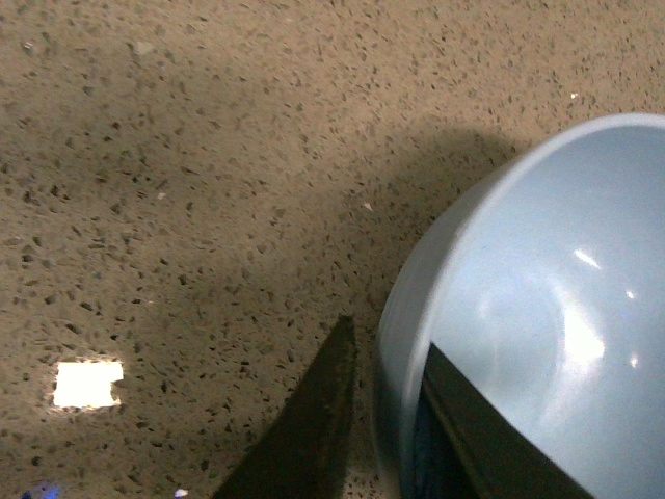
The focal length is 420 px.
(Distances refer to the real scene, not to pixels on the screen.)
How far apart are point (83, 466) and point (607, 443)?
0.540ft

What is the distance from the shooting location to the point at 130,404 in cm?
10.7

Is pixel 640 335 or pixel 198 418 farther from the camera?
pixel 640 335

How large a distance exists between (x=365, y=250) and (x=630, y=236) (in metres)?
0.089

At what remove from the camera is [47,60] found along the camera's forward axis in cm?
10.7

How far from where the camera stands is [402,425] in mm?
76

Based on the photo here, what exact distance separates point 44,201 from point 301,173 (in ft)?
0.228

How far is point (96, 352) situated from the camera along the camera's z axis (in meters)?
0.105

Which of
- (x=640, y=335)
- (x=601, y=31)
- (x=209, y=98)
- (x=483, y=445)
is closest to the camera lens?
(x=483, y=445)

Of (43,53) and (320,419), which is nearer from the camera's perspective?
(320,419)

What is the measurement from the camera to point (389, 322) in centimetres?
9.0

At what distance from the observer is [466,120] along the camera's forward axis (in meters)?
0.155

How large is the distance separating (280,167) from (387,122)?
1.67 inches

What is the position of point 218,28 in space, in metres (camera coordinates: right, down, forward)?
(-0.034, -0.069, 0.124)

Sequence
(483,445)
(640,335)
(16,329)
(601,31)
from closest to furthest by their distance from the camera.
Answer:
1. (483,445)
2. (16,329)
3. (640,335)
4. (601,31)

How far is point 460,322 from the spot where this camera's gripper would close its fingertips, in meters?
0.045

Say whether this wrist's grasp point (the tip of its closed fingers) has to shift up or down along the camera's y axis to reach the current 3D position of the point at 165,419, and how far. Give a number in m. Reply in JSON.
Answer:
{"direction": "down", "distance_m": 0.025}

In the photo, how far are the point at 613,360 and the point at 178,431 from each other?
15.1cm

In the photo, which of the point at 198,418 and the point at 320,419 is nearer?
the point at 320,419

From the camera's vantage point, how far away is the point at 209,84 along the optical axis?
0.122m

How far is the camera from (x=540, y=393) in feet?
0.481

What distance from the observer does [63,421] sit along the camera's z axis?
0.333ft

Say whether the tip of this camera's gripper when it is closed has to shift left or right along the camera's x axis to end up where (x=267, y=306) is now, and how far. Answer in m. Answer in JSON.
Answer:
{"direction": "left", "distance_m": 0.029}

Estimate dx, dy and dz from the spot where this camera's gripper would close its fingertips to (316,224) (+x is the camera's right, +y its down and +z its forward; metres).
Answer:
(-0.015, -0.028, 0.028)

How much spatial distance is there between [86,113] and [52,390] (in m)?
0.071

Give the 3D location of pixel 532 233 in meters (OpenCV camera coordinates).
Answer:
(0.066, -0.007, 0.137)

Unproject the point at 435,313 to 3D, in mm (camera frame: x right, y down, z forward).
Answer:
(19, 10, 74)
